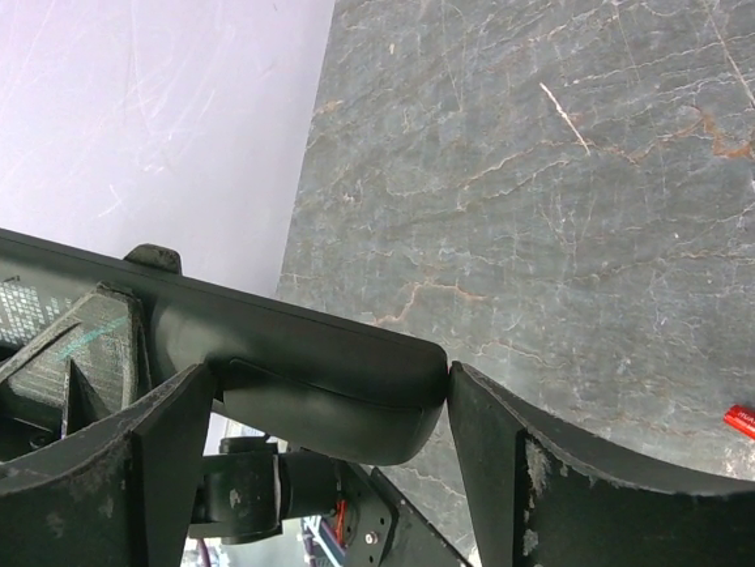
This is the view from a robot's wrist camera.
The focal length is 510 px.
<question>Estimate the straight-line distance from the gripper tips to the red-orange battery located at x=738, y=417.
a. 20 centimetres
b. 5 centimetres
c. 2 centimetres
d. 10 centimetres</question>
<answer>a. 20 centimetres</answer>
